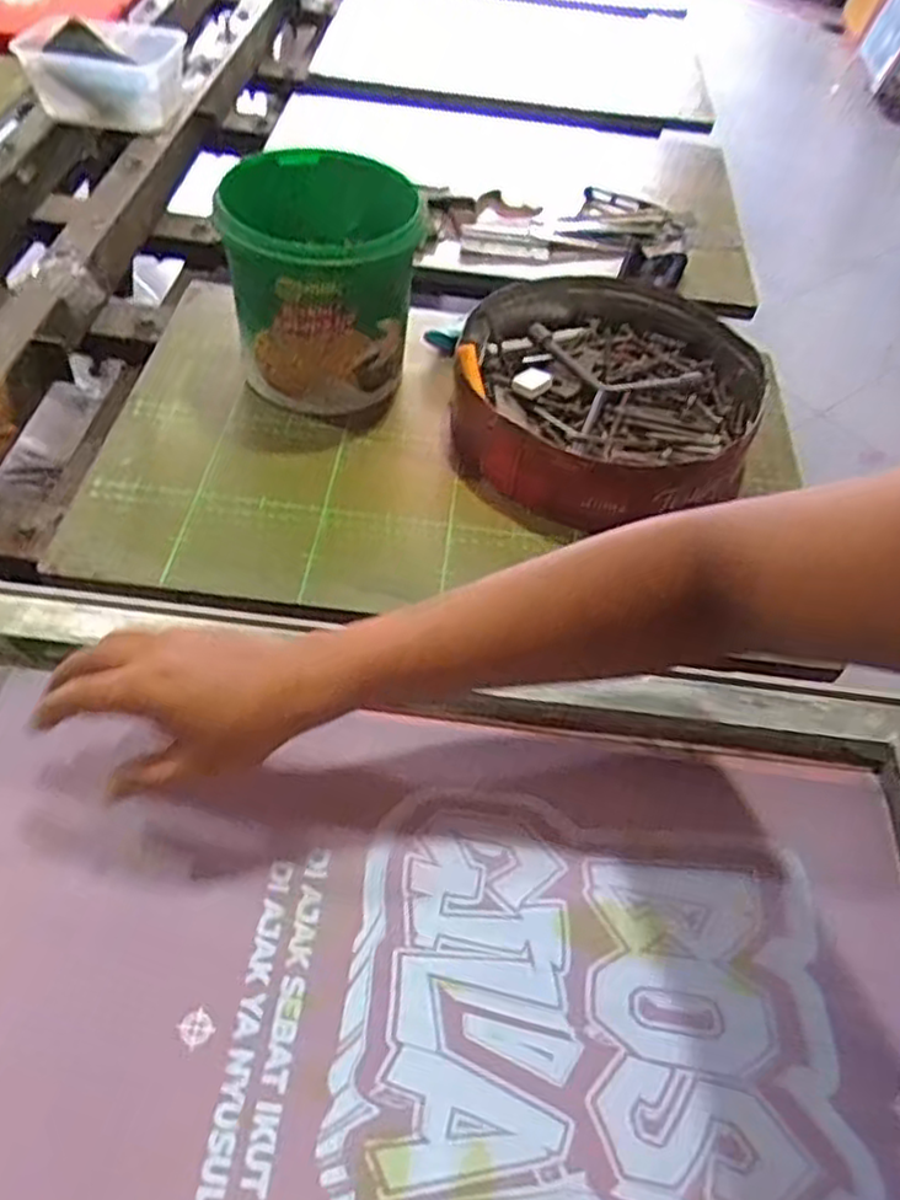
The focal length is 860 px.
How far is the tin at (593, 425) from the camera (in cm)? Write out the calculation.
Edge pixels: (450, 404), (764, 404)
Real size ≈ 28.5 cm
Size in the image = 764 - 450 = 314 px
Distance from the camera = focal length · real size / size in the image = 860 · 28.5 / 314 = 78.1 cm
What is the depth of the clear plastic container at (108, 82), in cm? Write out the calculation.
Edge pixels: (9, 49), (182, 73)
Real size ≈ 20.8 cm
Size in the image = √((182 - 9)² + (73 - 49)²) = 175 px
Distance from the camera = focal length · real size / size in the image = 860 · 20.8 / 175 = 102.2 cm
